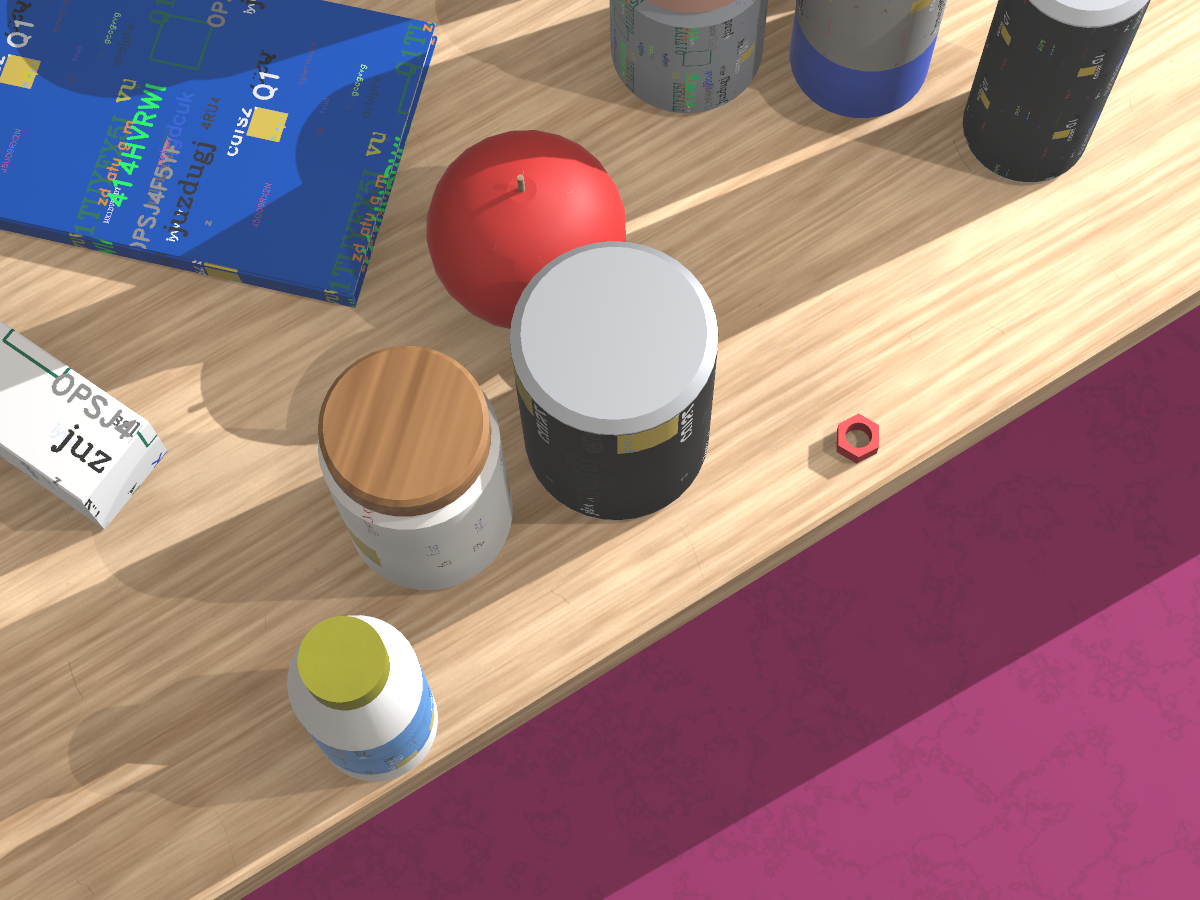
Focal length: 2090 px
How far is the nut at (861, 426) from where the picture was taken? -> about 83.6 centimetres
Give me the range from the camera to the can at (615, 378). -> about 73.2 centimetres
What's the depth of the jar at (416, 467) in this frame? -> about 72.5 centimetres
